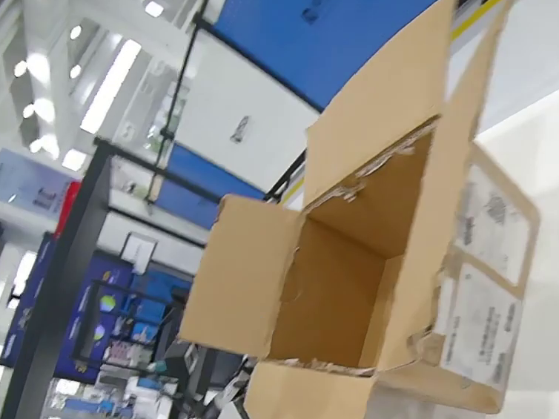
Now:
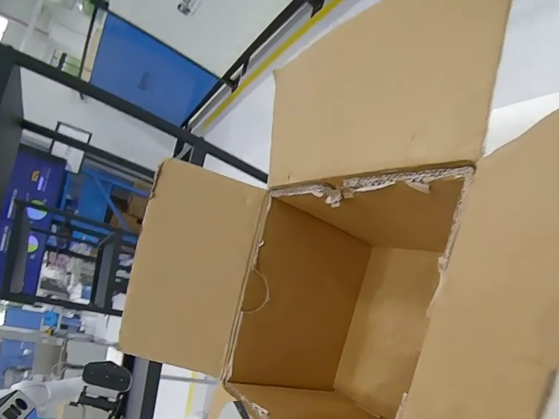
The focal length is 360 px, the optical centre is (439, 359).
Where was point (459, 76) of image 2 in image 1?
[414, 84]
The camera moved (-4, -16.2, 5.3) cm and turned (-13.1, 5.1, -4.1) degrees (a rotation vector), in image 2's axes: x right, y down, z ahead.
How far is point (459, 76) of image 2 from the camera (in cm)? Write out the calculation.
Same point in image 1: (414, 84)
Lens distortion: too large to triangulate
Depth by eye ≈ 20.3 cm
